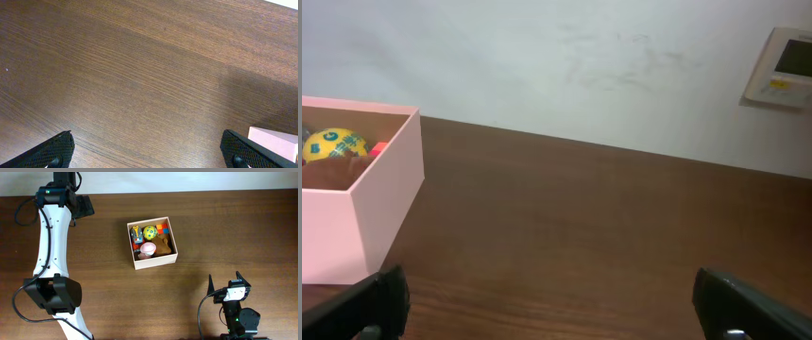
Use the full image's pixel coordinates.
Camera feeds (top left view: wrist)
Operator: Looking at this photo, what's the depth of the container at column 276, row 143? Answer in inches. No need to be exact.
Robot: 9 inches.
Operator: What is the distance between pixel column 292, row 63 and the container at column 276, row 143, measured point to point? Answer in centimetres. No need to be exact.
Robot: Looks like 18 centimetres.
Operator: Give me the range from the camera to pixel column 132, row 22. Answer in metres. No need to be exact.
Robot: The depth is 0.34 metres.
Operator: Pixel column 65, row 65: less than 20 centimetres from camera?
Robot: no
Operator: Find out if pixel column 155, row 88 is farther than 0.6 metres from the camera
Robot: no
